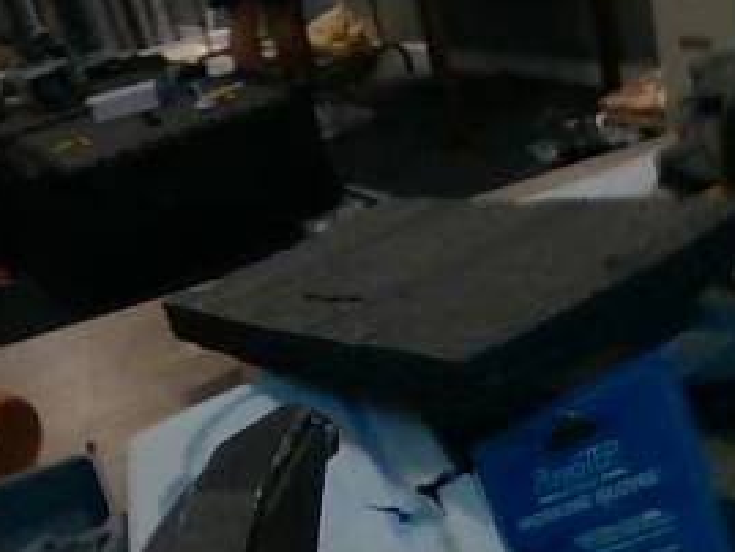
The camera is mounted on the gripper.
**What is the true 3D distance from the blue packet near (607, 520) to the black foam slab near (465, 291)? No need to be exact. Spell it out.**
thirteen centimetres

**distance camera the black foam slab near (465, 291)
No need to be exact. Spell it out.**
forty-four centimetres

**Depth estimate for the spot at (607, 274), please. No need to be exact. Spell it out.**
forty centimetres

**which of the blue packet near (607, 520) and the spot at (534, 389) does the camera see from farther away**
the spot at (534, 389)

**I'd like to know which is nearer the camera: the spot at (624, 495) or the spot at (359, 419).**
the spot at (624, 495)

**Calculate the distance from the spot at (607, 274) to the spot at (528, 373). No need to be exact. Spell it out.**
five centimetres

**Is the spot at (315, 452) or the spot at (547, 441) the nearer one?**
the spot at (315, 452)

